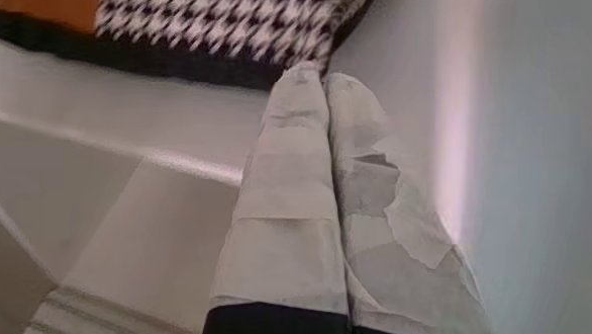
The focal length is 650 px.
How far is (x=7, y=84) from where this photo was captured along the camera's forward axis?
65.8cm

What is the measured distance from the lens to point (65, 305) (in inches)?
40.50

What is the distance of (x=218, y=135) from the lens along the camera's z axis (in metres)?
0.585

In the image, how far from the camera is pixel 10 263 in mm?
939

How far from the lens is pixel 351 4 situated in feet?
1.593

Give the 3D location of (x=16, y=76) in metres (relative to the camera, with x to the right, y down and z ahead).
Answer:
(-0.293, -0.095, 0.664)

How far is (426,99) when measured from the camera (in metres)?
0.577

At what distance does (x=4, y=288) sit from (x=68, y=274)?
117mm

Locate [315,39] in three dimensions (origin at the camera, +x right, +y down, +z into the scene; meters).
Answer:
(0.013, -0.093, 0.473)

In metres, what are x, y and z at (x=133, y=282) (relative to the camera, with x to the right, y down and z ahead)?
(-0.257, 0.181, 1.032)

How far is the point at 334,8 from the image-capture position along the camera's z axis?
47.3cm

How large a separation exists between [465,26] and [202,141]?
0.891 ft

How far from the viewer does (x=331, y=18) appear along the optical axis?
469mm

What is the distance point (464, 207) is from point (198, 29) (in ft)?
0.822

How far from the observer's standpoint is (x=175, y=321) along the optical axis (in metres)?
0.992

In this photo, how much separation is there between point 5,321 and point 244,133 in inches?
23.91

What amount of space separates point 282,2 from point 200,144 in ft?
0.514
